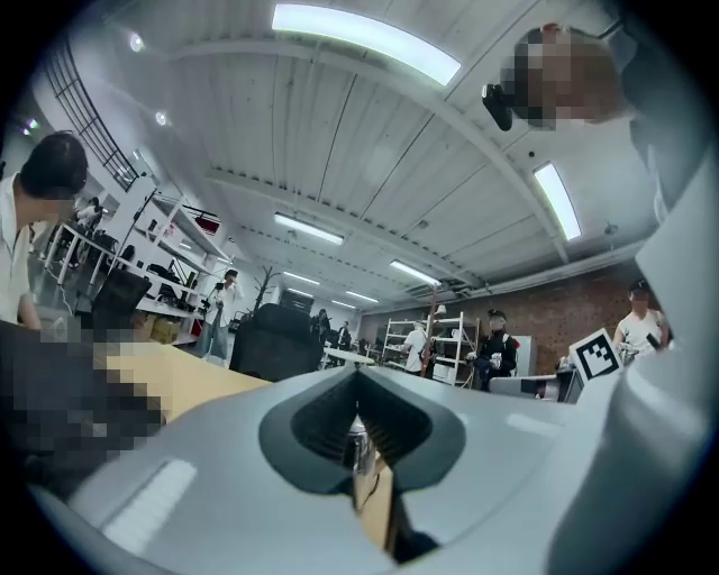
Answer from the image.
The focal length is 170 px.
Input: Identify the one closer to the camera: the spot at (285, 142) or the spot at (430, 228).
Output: the spot at (285, 142)
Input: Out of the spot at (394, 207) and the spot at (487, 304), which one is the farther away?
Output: the spot at (487, 304)
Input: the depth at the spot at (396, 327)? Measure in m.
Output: 4.91 m
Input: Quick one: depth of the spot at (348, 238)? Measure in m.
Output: 3.03 m
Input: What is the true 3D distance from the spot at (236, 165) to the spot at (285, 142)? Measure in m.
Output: 0.98 m
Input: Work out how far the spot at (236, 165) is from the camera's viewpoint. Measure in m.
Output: 1.76 m
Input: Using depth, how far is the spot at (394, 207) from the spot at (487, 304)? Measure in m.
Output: 2.68 m
